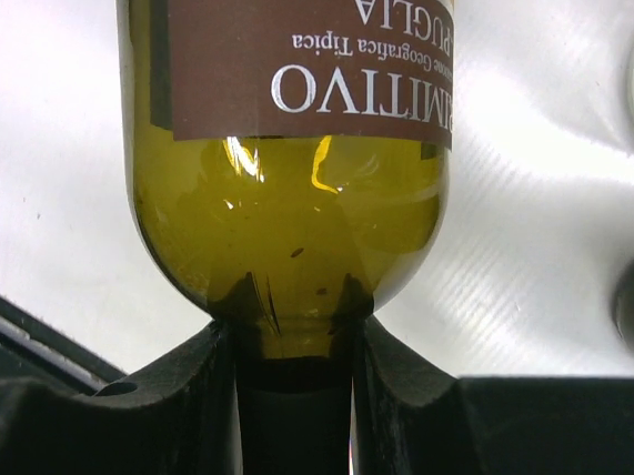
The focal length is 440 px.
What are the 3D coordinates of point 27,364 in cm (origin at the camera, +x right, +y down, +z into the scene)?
(-18.5, 8.1, 27.3)

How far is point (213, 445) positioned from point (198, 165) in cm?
5.6

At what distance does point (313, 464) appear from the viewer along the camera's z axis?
0.105m

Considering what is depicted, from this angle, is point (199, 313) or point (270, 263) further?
point (199, 313)

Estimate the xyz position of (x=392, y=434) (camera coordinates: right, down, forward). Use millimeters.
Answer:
(11, 29, 64)

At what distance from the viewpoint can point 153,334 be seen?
0.250m

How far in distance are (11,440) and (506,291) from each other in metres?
0.213

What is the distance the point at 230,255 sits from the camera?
9.0 cm

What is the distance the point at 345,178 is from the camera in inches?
3.45

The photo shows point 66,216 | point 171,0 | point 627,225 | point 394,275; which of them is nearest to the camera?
point 171,0

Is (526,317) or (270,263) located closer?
(270,263)

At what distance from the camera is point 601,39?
176 millimetres

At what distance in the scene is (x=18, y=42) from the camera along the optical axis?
0.212m

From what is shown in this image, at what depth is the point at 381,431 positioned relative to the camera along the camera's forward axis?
0.074m

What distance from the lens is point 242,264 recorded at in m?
0.091

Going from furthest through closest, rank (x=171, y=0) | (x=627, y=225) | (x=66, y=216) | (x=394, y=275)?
(x=66, y=216) → (x=627, y=225) → (x=394, y=275) → (x=171, y=0)

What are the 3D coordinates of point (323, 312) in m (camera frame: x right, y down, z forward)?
(0.001, 0.017, 0.098)

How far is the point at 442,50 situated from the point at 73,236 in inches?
8.60

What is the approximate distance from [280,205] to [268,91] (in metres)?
0.022

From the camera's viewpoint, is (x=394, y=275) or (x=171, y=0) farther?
(x=394, y=275)

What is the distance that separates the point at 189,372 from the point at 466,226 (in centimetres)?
15.7

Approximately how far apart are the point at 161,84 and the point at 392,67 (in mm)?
47

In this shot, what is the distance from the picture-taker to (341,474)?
0.111 meters
